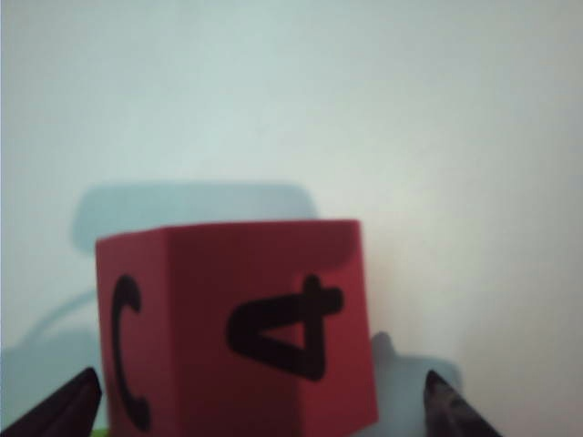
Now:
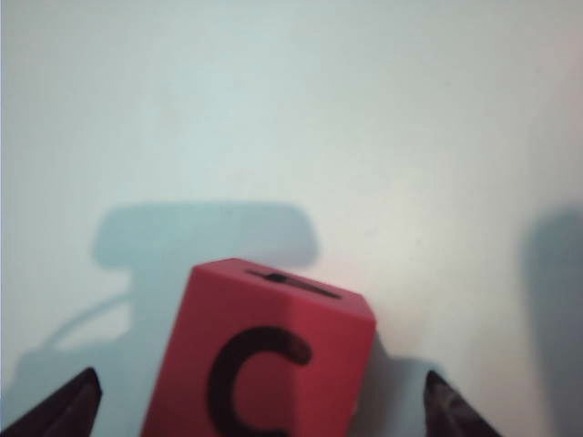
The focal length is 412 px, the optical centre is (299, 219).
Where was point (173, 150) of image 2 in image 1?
[202, 58]
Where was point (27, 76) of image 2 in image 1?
out of view
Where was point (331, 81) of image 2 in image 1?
out of view
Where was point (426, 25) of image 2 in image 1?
out of view
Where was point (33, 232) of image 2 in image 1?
[44, 152]
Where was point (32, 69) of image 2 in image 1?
out of view
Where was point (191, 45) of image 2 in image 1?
out of view
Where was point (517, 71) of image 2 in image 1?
out of view
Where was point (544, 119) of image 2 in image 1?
out of view
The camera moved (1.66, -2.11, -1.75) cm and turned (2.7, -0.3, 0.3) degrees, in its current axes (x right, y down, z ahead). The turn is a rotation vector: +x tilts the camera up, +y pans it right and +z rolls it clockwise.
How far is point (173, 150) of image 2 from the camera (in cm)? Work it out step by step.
Same point in image 1: (202, 58)
Lens distortion: small
Without the rotation = (202, 58) rotated by (-2.7, 0.3, -0.3) degrees = (205, 81)
Shift in y = 81 − 150 = -69 px
Pixels from centre = 81 − 219 = -138 px
Depth = (focal length × move down − pixels from centre × move ahead) / shift = (412 × (-2.11) − (-138) × (-1.75)) / (-69) = (-869.32 − 241.5) / (-69) = -1110.82 / (-69) = 16.1 cm
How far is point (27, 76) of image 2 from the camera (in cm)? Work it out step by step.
Same point in image 1: out of view, so can't triangulate
Depth ≈ 16.8 cm
